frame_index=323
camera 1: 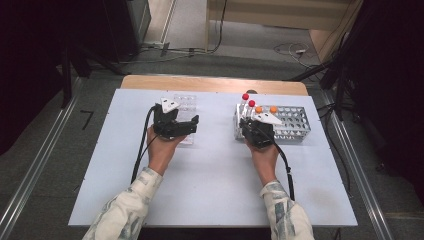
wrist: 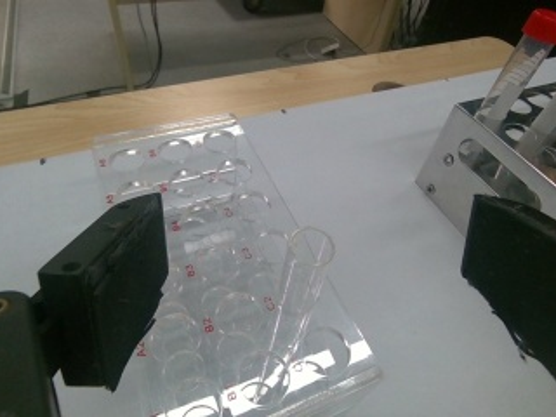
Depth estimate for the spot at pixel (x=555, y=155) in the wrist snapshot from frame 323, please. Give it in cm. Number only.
21.8
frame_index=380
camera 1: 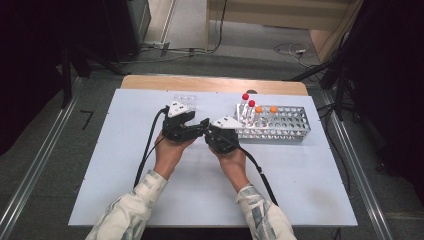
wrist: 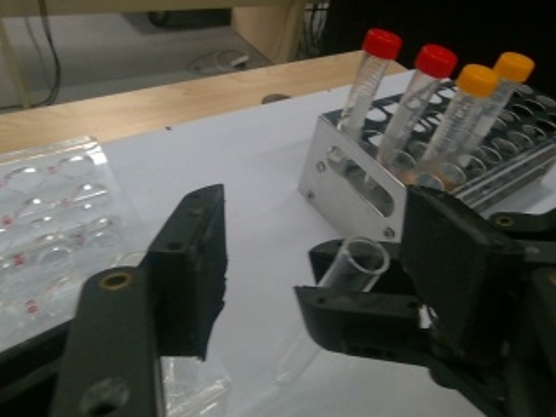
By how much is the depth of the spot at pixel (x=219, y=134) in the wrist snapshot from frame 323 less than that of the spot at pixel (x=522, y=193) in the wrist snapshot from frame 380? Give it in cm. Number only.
16.1
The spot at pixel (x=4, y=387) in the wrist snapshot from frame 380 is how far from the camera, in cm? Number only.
6.2
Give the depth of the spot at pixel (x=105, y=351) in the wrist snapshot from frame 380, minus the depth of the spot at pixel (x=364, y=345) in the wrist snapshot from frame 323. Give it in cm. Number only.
-8.1
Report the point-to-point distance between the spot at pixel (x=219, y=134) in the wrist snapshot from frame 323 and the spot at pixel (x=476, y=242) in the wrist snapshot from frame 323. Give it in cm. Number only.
14.5
